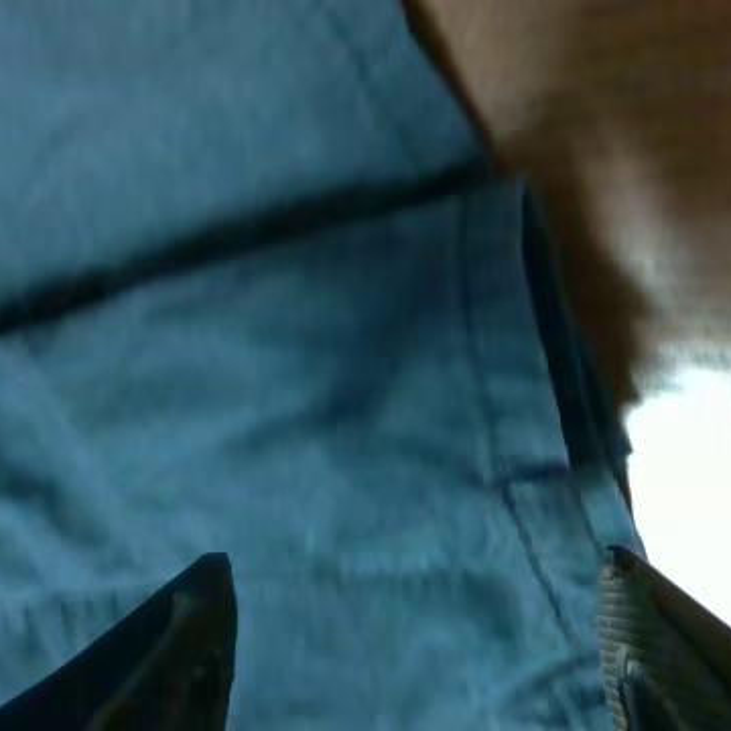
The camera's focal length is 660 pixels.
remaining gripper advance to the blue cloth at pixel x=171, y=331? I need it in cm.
approximately 5.8 cm

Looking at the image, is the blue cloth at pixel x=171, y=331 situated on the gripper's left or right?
left

